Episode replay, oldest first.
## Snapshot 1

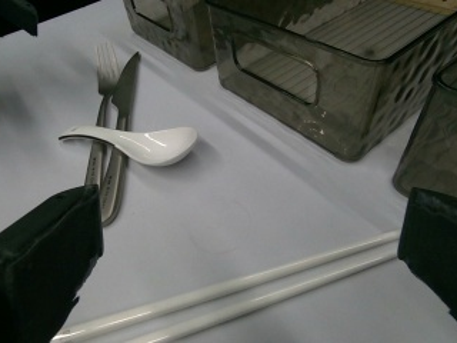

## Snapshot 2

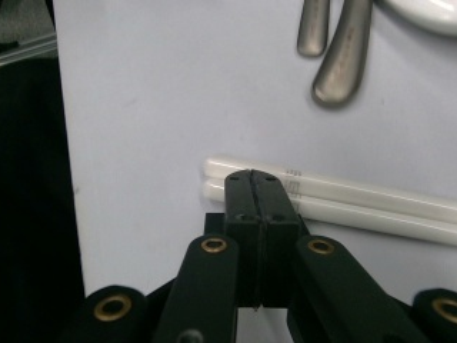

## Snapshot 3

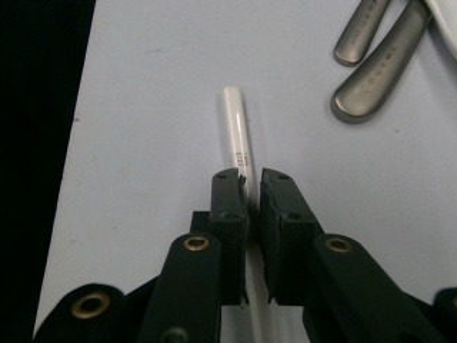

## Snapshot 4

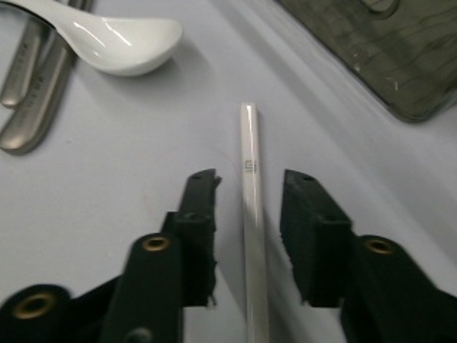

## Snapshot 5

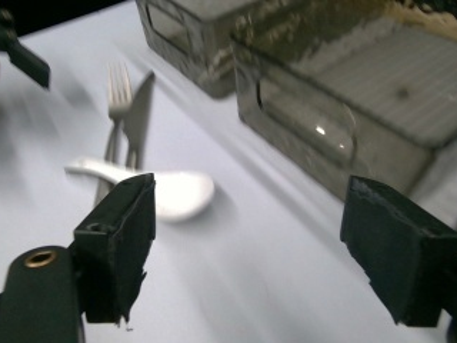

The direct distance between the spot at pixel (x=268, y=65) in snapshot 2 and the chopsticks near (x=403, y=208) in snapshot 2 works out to 8 centimetres.
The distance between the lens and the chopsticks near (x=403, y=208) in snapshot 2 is 11 centimetres.
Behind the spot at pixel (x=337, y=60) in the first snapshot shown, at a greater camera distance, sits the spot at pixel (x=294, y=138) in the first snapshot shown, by 6 centimetres.
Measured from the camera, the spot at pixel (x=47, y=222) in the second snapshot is 19 centimetres away.
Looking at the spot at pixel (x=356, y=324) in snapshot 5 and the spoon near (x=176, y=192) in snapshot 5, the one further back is the spoon near (x=176, y=192) in snapshot 5.
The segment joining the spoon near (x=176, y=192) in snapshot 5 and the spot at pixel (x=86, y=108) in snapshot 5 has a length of 16 centimetres.
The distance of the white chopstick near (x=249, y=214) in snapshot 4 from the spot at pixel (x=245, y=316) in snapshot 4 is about 4 centimetres.
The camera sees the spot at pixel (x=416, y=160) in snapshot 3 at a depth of 12 centimetres.
